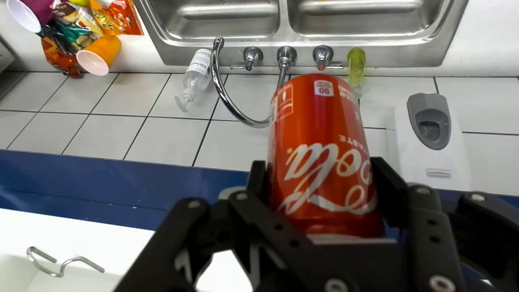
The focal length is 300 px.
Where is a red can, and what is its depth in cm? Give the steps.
Location: (320, 122)
Edge pixels: (267, 170), (368, 151)
Size in pixels = sqrt((368 - 267)**2 + (170 - 151)**2) = 103 px
Actual size ~ 5.2 cm
Depth = focal length * actual size / size in pixels = 300 * 5.2 / 103 = 15.1 cm
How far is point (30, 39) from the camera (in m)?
0.99
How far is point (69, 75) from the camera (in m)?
1.04
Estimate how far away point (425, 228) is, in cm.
9.1
